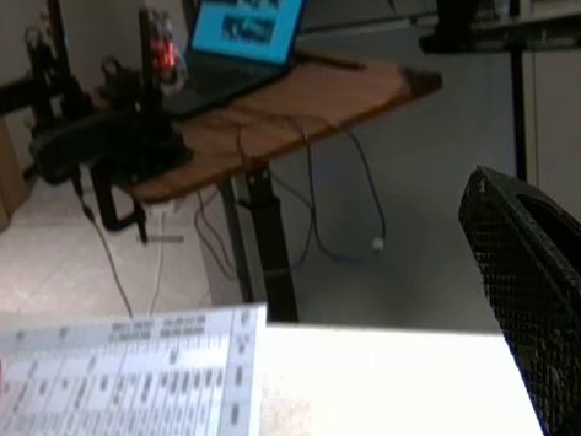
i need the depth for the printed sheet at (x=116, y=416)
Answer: 0.57 m
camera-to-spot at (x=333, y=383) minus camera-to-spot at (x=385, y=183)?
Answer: -1.37 m
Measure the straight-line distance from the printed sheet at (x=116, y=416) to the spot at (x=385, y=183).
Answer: 1.43 m
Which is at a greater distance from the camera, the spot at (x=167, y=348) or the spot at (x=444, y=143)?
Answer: The spot at (x=444, y=143)
